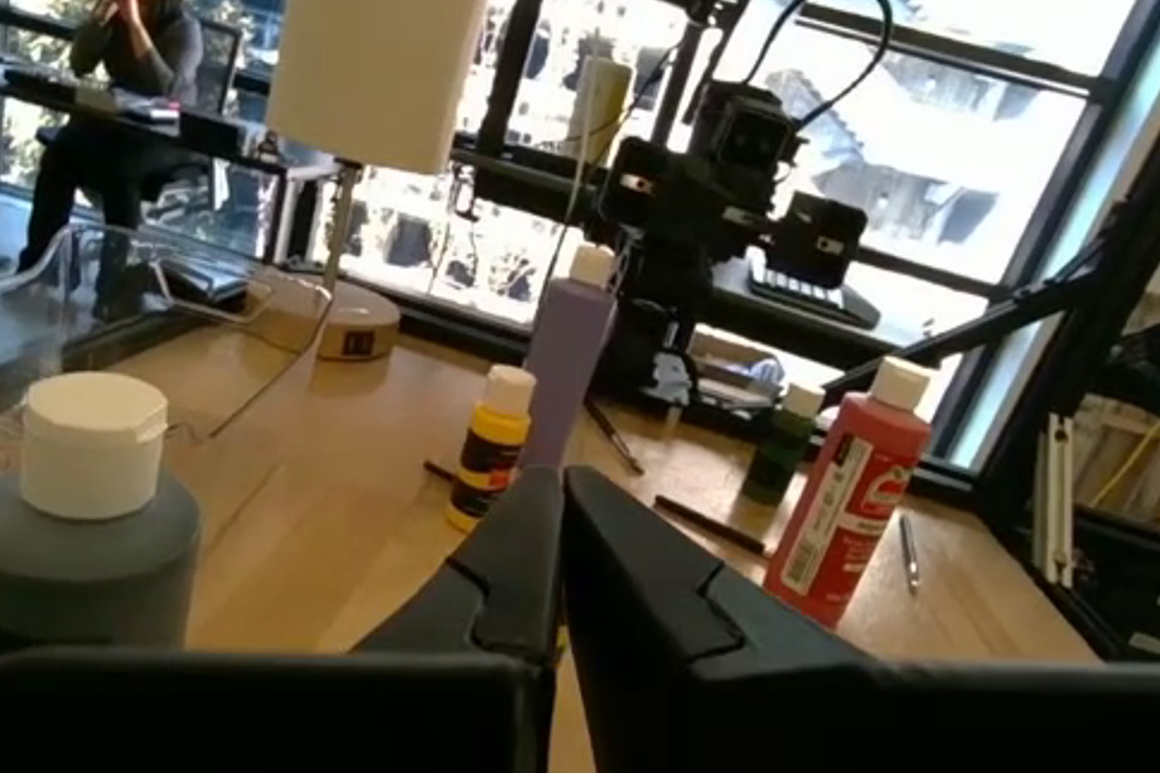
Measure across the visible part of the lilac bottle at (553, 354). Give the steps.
True span ≈ 4.8 cm
Edges: (528, 348), (595, 365)
Span in pixels = sqrt((595 - 528)^2 + (365 - 348)^2) = 69 px
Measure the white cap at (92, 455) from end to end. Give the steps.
True span ≈ 3.4 cm
Edges: (88, 517), (98, 371)
Span in pixels = sqrt((98 - 88)^2 + (517 - 371)^2) = 146 px
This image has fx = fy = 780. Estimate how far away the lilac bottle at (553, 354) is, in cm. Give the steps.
Distance = focal length * true span / span in pixels = 780 * 4.8 / 69 = 54.3 cm
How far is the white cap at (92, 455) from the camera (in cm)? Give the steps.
Distance = focal length * true span / span in pixels = 780 * 3.4 / 146 = 18.2 cm
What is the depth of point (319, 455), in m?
0.506
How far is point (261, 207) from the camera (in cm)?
318.1
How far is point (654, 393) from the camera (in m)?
0.743
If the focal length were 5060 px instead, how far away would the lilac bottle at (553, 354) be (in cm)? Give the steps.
Distance = focal length * true span / span in pixels = 5060 * 4.8 / 69 = 352.0 cm
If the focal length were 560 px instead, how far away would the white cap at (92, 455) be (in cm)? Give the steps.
Distance = focal length * true span / span in pixels = 560 * 3.4 / 146 = 13.0 cm
